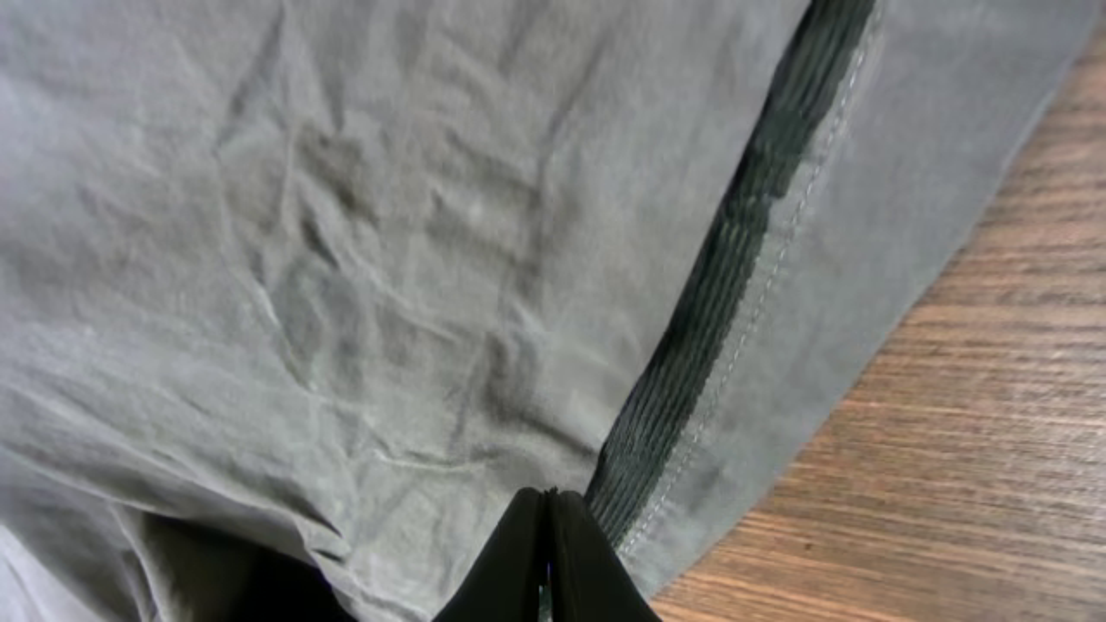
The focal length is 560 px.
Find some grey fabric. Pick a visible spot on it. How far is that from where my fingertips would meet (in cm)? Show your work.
Where the fingertips would meet: pixel (546, 515), depth ≈ 9.5 cm
Grey fabric: pixel (961, 61), depth ≈ 7.2 cm
Ahead = object depth - fingertip depth = 7.2 - 9.5 = -2.3 cm
Right of the fingertips ≈ 5.4 cm
Down from the fingertips ≈ -6.7 cm
Distance = √(ahead² + right² + down²) = √((-2.3)² + 5.4² + (-6.7)²) = 8.9 cm
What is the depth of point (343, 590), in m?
0.178
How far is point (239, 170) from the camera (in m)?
0.129
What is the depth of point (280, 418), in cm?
15.9
